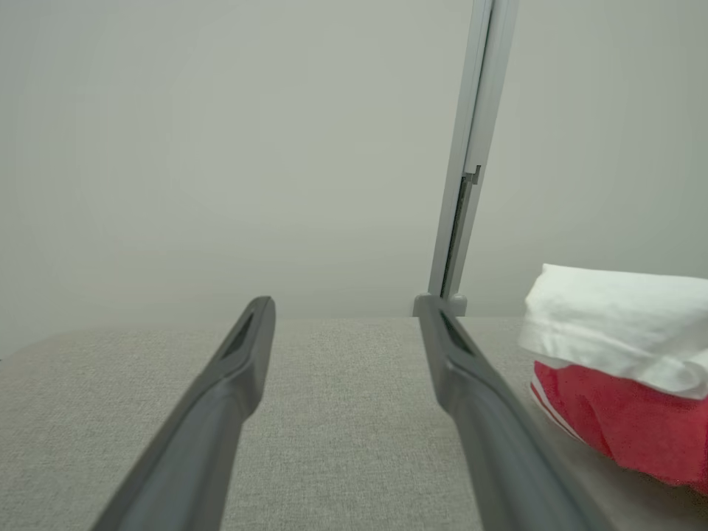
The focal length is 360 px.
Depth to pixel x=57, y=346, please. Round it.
15 in
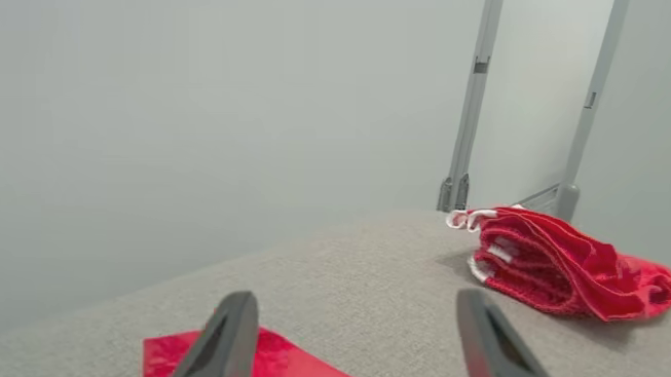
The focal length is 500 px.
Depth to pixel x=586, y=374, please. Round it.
12 in
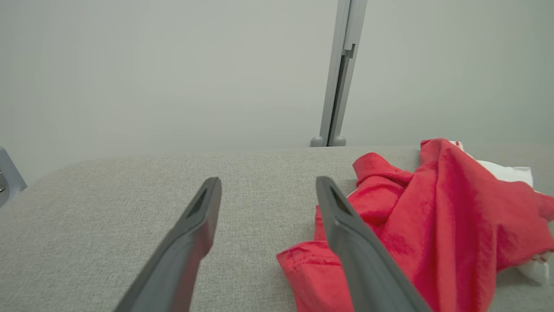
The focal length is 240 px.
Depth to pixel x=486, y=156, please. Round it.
16 in
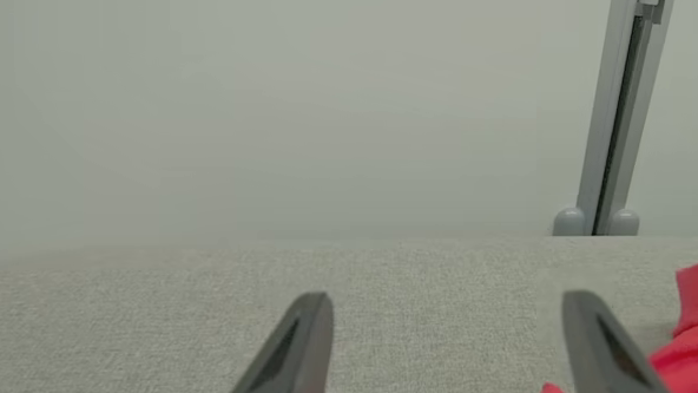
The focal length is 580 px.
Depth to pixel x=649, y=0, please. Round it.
25 in
